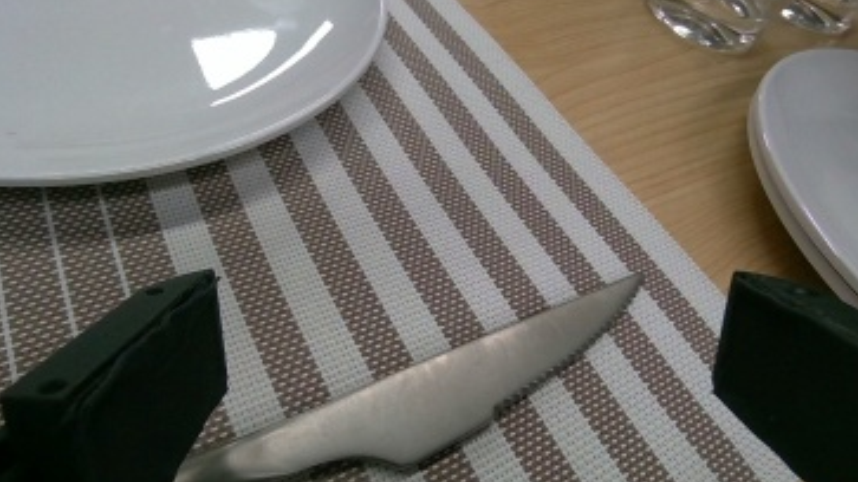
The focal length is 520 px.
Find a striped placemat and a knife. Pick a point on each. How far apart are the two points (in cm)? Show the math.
Striped placemat: at (417, 220), depth ~ 15.9 cm
Knife: at (403, 419), depth ~ 12.0 cm
Gap in the image plane ~ 5.0 cm
Depth gap = 15.9 - 12.0 = 3.9 cm
Distance = sqrt(gap in the image plane**2 + depth gap**2) = sqrt(5.0**2 + 3.9**2) = 6.3 cm
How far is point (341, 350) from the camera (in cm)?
13.0
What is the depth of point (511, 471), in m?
0.121
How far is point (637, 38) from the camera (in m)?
0.254
